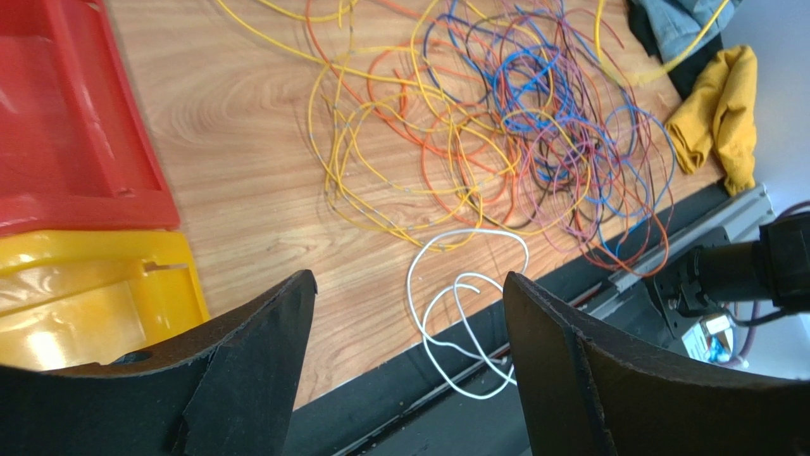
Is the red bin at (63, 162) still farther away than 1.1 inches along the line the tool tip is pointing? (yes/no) yes
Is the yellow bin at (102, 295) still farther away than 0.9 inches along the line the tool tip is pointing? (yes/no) no
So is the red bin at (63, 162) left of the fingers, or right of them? left
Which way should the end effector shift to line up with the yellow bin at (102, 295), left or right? left
